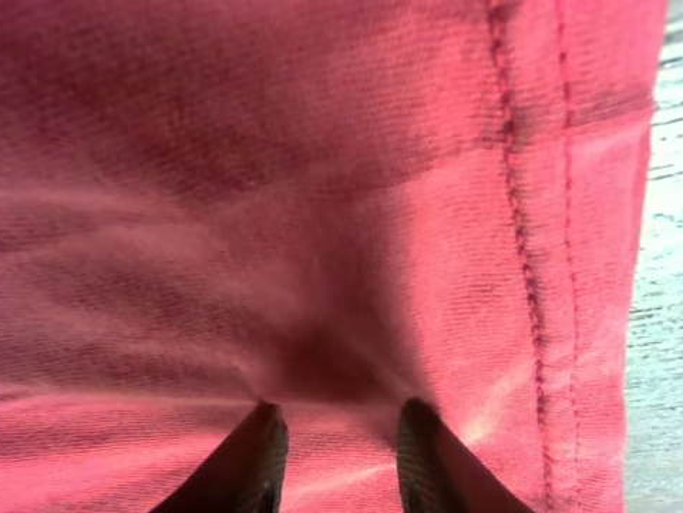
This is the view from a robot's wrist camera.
Find the distance between the spot at pixel x=623, y=371 and the camera. In mm, please. Number only.
85
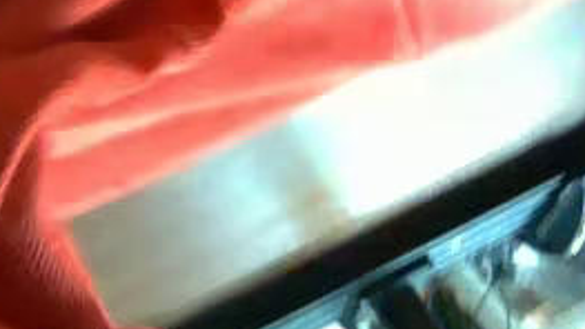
Find the distance between the spot at pixel x=461, y=270 and the camera. In mm, please. Number only.
426
